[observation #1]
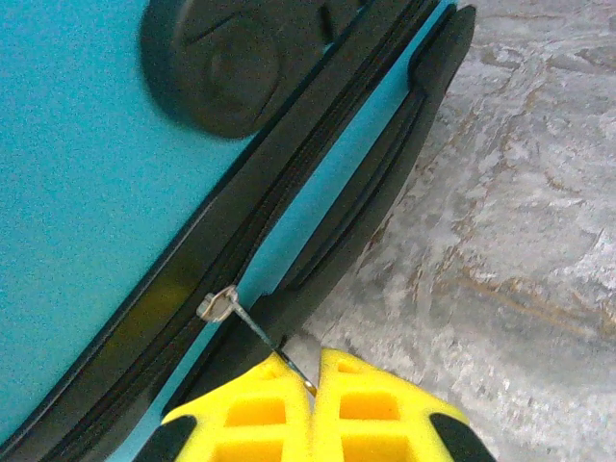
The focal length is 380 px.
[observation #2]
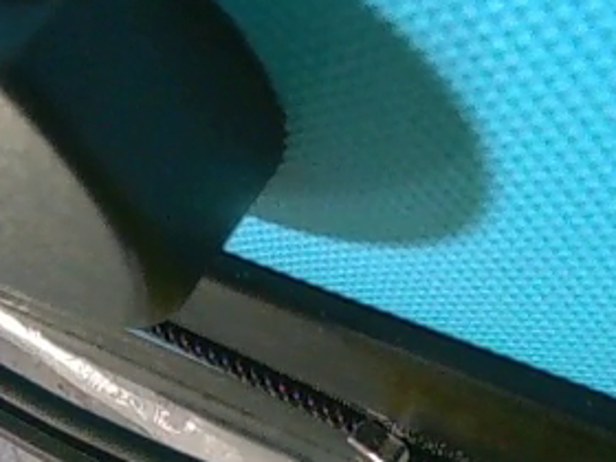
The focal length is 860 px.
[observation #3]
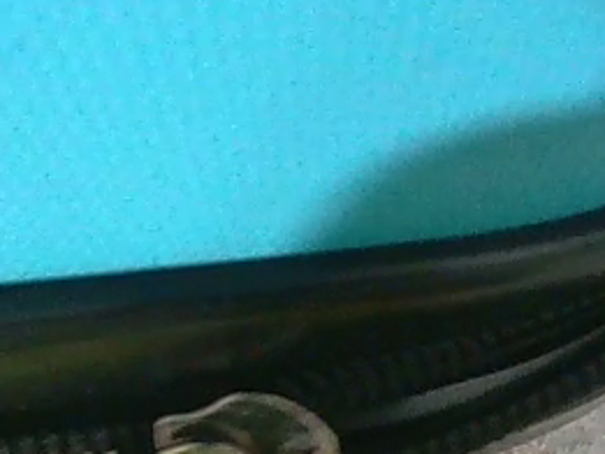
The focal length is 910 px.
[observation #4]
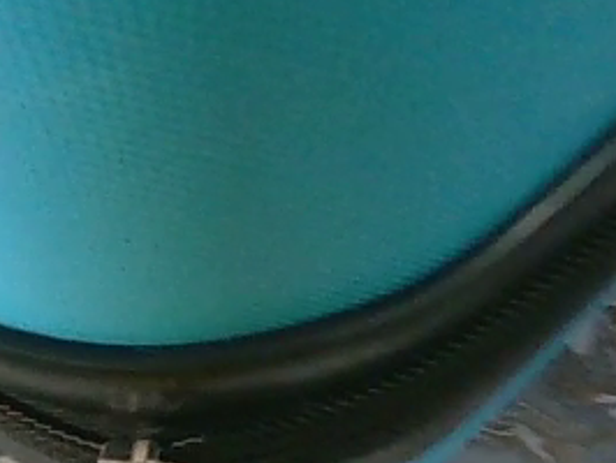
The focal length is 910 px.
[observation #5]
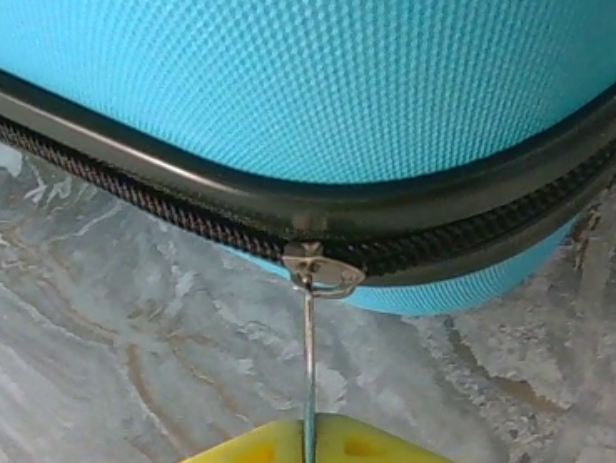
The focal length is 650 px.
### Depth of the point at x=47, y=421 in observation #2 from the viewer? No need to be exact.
109 millimetres, roughly.

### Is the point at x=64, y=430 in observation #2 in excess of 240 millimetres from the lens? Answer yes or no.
No

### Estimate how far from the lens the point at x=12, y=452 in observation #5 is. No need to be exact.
Estimated at 218 millimetres.

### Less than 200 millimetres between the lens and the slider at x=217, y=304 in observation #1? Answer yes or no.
Yes

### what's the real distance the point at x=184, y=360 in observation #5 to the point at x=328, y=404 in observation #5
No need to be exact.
That's roughly 50 millimetres.

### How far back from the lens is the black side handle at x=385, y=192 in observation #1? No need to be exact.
146 millimetres.

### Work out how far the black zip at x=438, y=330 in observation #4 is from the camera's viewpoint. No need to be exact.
Around 89 millimetres.

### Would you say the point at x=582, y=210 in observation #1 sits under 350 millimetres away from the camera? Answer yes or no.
Yes

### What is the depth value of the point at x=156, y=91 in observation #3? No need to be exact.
Roughly 53 millimetres from the viewpoint.

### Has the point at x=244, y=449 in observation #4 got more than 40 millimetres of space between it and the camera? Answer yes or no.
Yes

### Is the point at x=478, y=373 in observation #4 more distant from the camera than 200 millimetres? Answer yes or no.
No

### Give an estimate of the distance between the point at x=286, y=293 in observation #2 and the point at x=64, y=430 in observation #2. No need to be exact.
It's about 46 millimetres.

